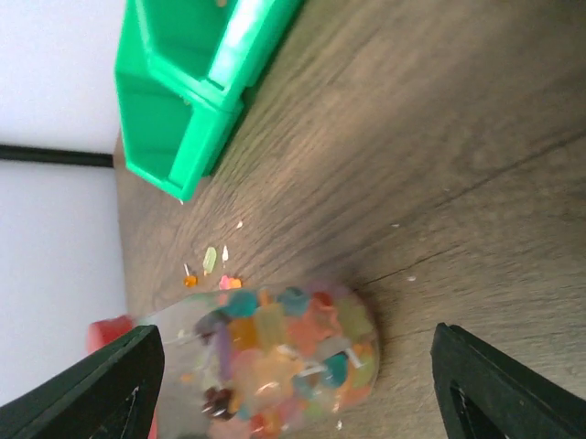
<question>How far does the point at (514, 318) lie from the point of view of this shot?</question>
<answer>Depth: 0.139 metres.</answer>
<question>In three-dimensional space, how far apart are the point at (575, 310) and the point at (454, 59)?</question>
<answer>0.112 metres</answer>
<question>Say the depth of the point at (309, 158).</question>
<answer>0.243 metres or so.</answer>
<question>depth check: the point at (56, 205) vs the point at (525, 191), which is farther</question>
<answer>The farther one is the point at (56, 205).</answer>
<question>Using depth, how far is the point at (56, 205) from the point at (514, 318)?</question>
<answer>Somewhere around 0.922 metres.</answer>
